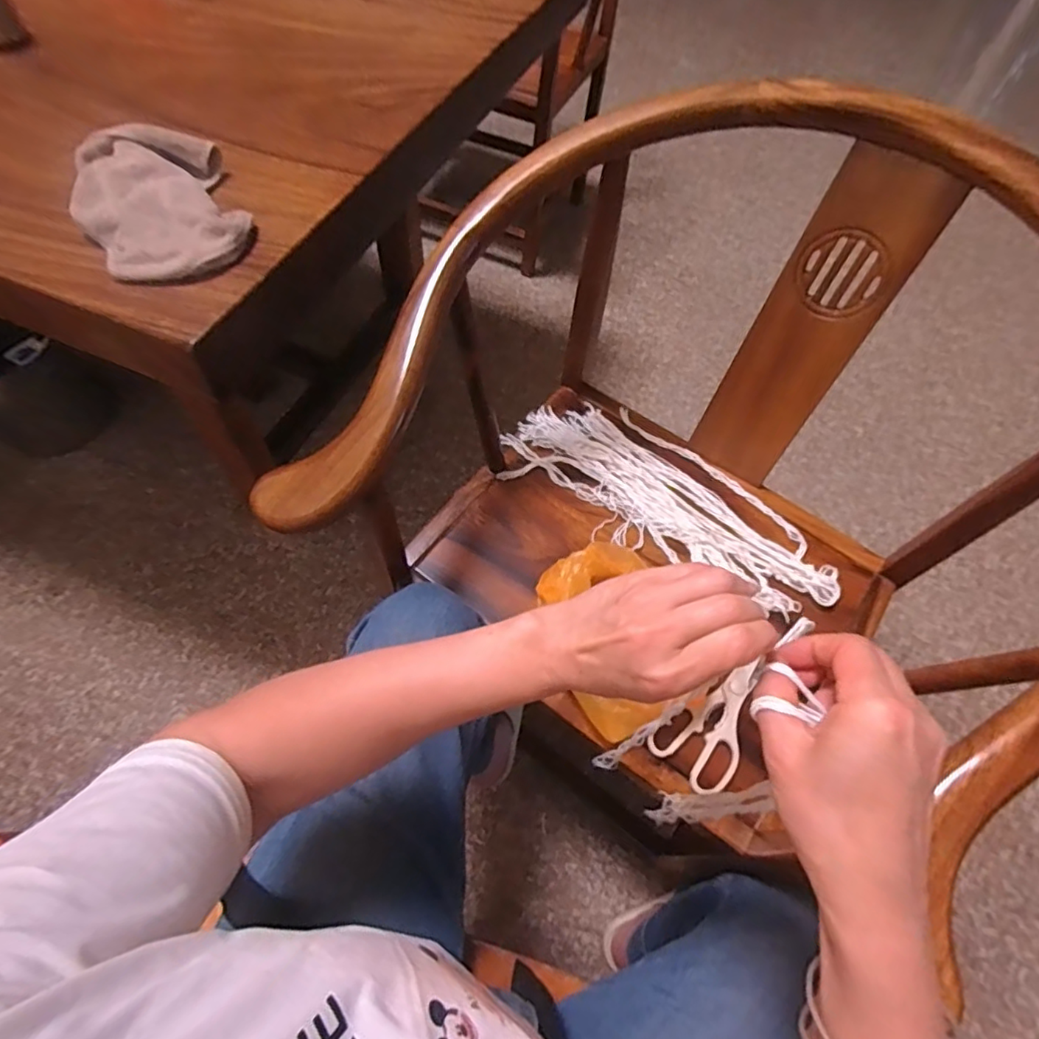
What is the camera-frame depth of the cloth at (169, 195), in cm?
50.2
